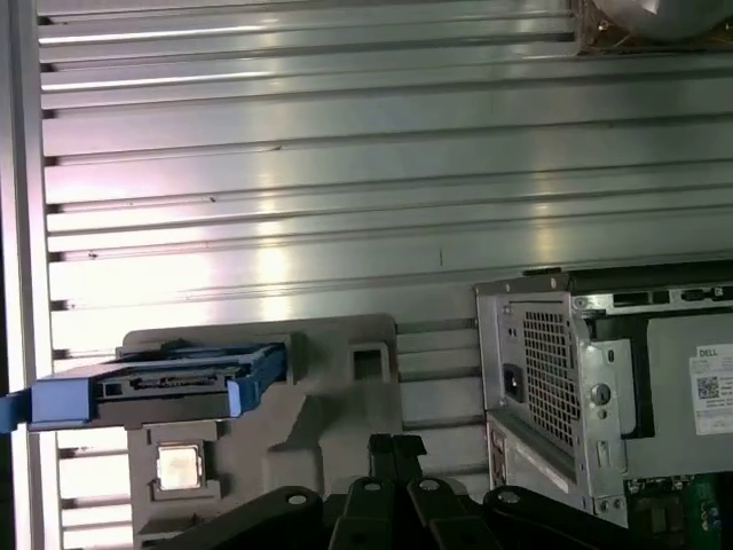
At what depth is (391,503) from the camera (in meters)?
0.10

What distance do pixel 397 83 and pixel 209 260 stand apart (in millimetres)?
216

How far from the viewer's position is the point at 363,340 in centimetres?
36.5

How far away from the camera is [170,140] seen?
375 mm

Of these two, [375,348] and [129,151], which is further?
[129,151]

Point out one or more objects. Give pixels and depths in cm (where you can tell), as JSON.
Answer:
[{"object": "disk", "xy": [155, 384], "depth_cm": 21.4}, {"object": "grey holder", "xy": [344, 384]}]

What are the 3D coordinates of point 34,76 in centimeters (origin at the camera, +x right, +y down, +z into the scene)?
(-27.5, -17.1, 37.4)

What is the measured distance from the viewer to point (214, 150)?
37.7 centimetres

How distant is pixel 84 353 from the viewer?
0.37m

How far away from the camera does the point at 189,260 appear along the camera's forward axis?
1.218 feet

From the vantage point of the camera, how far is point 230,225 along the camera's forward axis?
373 mm

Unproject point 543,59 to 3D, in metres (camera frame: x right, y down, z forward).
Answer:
(0.153, -0.190, 0.385)

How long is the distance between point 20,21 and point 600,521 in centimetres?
51.6

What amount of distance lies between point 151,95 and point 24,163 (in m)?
0.12

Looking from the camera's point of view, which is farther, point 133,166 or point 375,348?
point 133,166

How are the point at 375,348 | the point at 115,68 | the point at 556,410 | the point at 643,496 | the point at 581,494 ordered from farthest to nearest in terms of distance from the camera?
1. the point at 115,68
2. the point at 643,496
3. the point at 375,348
4. the point at 556,410
5. the point at 581,494

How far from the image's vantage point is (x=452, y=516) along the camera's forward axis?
100mm

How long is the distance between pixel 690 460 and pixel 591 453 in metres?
0.06
